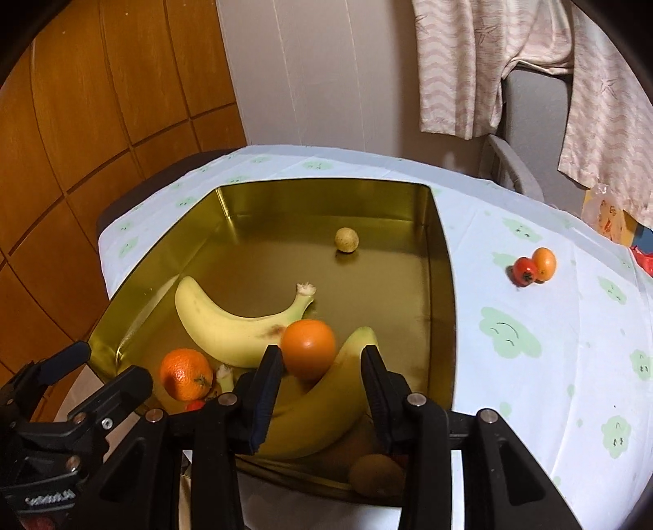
Q: What depth does the camera see the spot at (367, 113) at? Measure in centimetres. Roughly is fine.
A: 103 centimetres
Q: The orange near (307, 346) vs the spot at (305, 241): is the first one farther from the camera?
A: no
Q: Calculate the distance from the spot at (305, 241) to the orange near (307, 346). Measure in centimetres. Roughly is fine.
A: 16 centimetres
Q: How do the spot at (446, 288) and the spot at (275, 463) compare, which is closer to the camera?
A: the spot at (275, 463)
